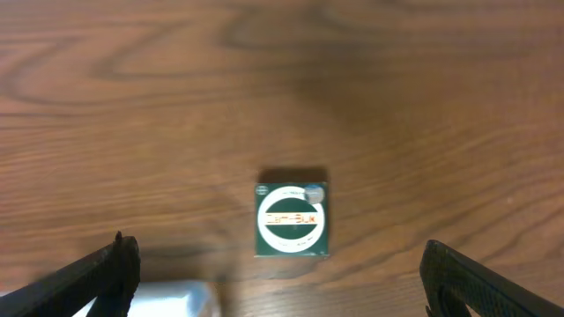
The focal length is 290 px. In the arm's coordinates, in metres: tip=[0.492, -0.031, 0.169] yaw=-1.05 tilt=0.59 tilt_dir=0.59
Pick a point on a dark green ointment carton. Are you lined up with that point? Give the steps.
Dark green ointment carton: pixel (291, 202)
Where the gripper would land: (288, 226)
Offset right in the image ≈ 0.003 m
Offset up in the image ≈ 0.020 m
Image right, in the arm's axes = (cos(yaw), sin(yaw)) = (cos(-1.05), sin(-1.05)) = (0.498, -0.867)
Image up, in the arm's axes = (-sin(yaw), cos(yaw)) = (0.867, 0.498)
Move = offset right × image right + offset up × image up = 0.003 × (0.498, -0.867) + 0.020 × (0.867, 0.498) = (0.019, 0.007) m
New position = tip + move = (0.492, -0.031) + (0.019, 0.007) = (0.511, -0.024) m
Length of the move = √(0.019² + 0.007²) = 0.02025 m
Lined up (within 0.02 m)? 0.02025 ≥ 0.02, so no
